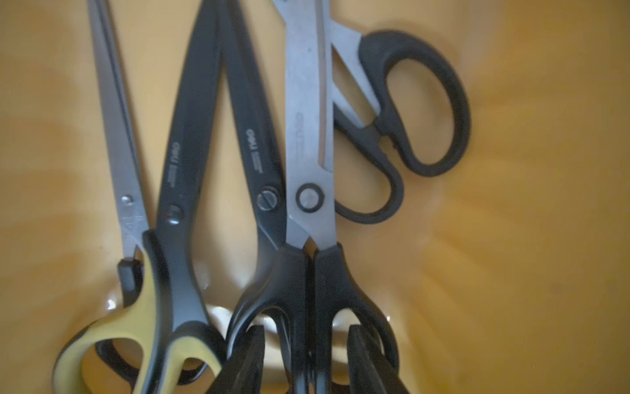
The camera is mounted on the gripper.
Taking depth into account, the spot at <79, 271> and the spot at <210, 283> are 6 cm apart.
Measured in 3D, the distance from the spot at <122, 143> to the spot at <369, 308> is 12 cm.
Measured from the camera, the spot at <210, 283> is 11 cm away.
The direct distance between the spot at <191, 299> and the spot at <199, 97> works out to 8 cm.
